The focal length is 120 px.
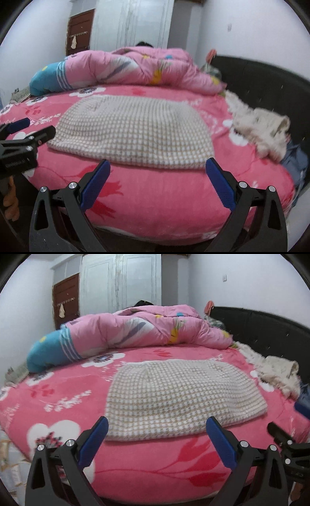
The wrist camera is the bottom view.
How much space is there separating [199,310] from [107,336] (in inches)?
75.92

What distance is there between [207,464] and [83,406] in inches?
13.11

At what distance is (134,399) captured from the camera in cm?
27.9

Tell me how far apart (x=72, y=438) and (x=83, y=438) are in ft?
0.666

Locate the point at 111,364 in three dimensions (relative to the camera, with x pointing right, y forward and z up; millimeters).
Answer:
(-211, 557, 77)

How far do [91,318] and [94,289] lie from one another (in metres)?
1.916

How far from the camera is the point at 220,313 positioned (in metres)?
1.134

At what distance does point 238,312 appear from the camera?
815mm

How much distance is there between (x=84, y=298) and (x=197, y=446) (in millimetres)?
2762

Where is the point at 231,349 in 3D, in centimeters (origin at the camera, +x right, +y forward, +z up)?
(56.4, 74.8, 23.3)

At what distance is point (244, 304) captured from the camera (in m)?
0.754

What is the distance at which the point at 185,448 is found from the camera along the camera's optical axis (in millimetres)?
202

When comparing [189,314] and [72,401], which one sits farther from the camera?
[189,314]

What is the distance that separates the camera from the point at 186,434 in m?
0.219

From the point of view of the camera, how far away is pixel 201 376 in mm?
325

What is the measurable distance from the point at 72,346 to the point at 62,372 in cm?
16.1

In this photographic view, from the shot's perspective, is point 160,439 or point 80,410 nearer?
point 160,439

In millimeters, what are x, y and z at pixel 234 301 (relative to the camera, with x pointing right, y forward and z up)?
(843, 890, 857)

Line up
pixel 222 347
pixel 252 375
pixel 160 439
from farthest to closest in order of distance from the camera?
pixel 222 347 → pixel 252 375 → pixel 160 439

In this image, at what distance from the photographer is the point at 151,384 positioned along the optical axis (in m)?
0.312

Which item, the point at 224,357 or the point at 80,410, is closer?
the point at 80,410

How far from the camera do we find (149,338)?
736mm

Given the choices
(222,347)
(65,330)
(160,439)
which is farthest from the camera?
(222,347)
